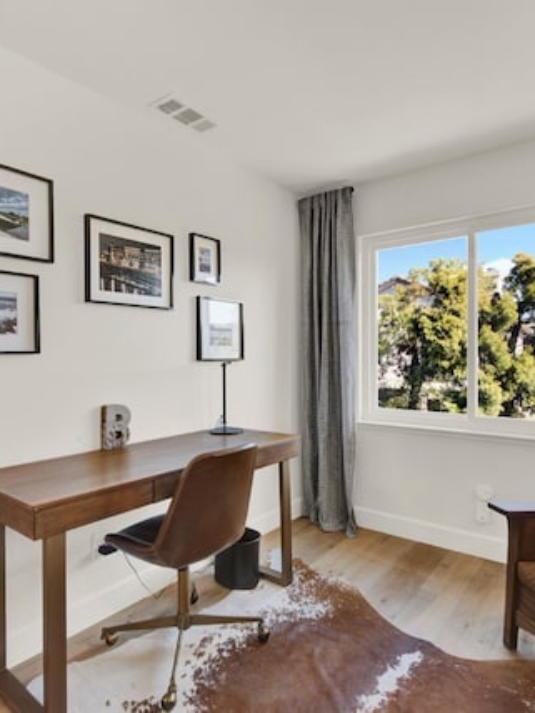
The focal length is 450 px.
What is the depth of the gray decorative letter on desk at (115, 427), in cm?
216.5
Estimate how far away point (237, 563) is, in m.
2.375
